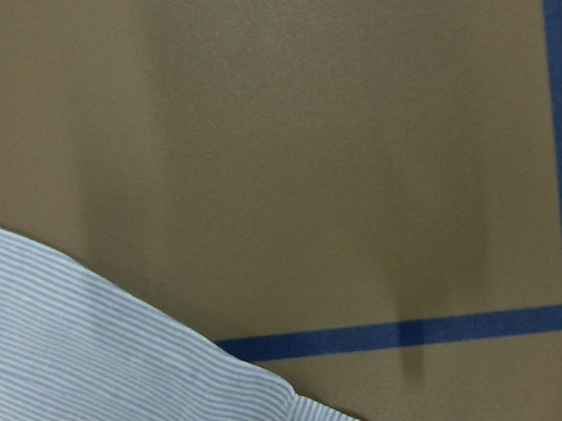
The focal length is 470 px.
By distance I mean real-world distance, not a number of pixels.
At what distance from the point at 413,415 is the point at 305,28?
15.2 cm

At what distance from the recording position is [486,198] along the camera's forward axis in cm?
17.4

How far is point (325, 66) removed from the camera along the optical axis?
17.3 centimetres

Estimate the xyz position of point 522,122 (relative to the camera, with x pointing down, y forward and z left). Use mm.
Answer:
(-32, 171, -88)

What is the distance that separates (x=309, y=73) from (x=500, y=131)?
0.07 metres

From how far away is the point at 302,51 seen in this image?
173mm

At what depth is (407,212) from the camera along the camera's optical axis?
0.17m

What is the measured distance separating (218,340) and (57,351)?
0.06 meters

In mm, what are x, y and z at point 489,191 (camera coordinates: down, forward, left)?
(-7, 173, -77)

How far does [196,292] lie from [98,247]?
4.2 cm

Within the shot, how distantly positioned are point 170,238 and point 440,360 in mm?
113

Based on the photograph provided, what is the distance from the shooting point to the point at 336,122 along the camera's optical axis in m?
0.17

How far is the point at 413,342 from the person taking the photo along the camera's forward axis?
178 mm

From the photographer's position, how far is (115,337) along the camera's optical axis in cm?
17.9

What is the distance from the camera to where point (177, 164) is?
17.7 centimetres

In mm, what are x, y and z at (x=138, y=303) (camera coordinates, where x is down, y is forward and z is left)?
(36, 179, 55)

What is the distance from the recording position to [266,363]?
0.595 ft

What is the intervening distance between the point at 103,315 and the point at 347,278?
94 mm
